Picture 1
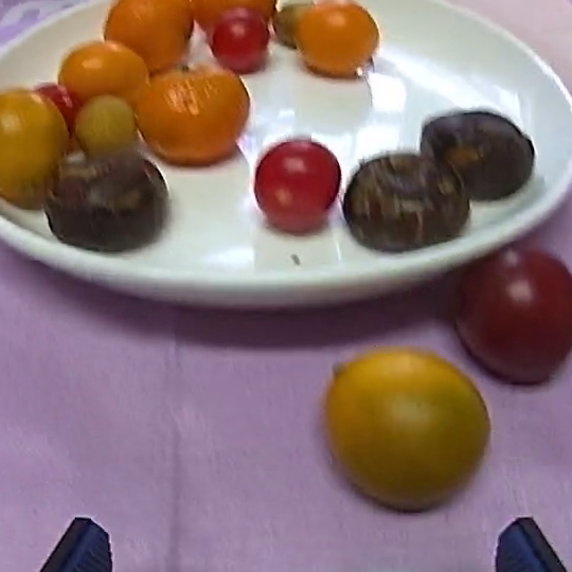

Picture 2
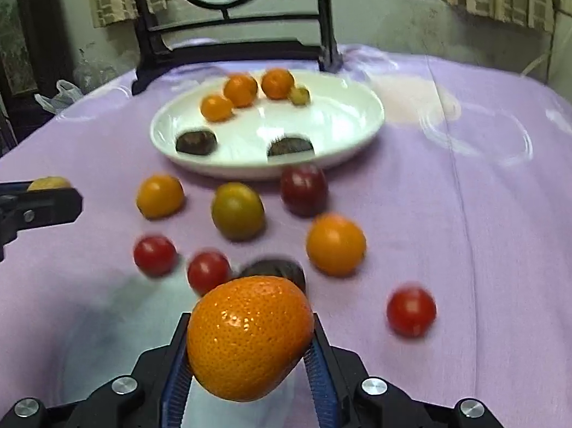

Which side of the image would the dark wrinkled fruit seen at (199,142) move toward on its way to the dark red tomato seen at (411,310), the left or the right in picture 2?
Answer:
Right
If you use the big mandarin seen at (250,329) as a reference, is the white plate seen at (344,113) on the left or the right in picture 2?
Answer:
Right
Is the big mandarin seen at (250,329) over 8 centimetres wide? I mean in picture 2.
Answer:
No
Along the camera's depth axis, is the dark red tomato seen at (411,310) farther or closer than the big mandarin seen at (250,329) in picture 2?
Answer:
Farther
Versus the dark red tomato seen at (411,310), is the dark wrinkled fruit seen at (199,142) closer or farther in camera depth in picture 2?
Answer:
Farther
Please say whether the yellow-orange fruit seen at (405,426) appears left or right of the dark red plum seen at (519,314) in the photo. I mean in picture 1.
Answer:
Left
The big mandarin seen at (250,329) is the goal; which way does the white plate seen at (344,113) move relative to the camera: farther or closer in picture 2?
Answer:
Closer
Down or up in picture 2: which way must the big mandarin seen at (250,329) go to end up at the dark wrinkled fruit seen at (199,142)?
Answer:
Up
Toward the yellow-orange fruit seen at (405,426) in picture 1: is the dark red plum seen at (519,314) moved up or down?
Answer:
Down
